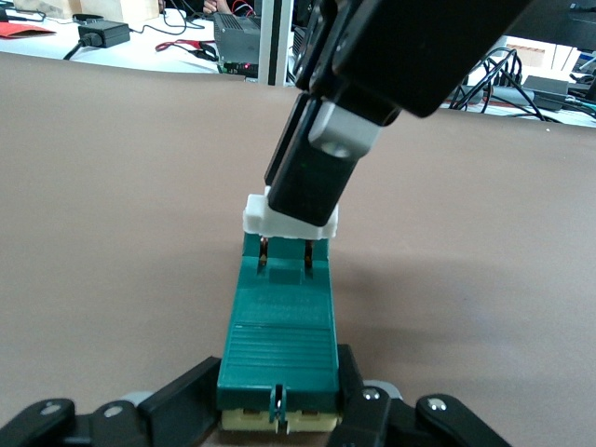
depth of the surface at column 257, row 114 = 0.429 m
camera-nearest of the surface at column 60, row 305 and the surface at column 232, row 46 = The surface at column 60, row 305
closer to viewer the surface at column 100, row 95 vs the surface at column 398, row 304 = The surface at column 398, row 304
depth gap the surface at column 59, row 93 vs the surface at column 33, row 240 = 0.196 m
